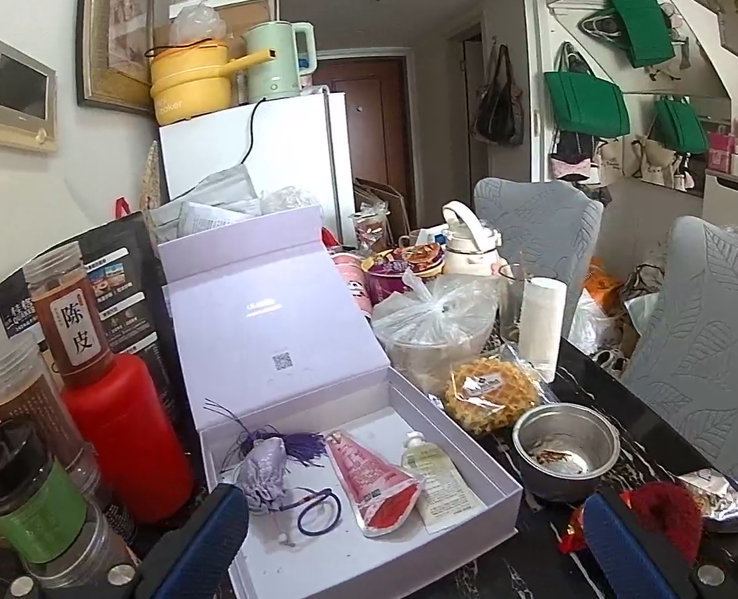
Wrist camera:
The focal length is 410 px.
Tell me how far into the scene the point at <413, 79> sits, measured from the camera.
approximately 3.500 metres

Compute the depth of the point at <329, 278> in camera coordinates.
approximately 0.521 metres

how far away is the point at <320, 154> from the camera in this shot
approximately 1.064 metres

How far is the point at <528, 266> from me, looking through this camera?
approximately 0.813 metres

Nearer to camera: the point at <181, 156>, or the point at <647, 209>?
the point at <181, 156>

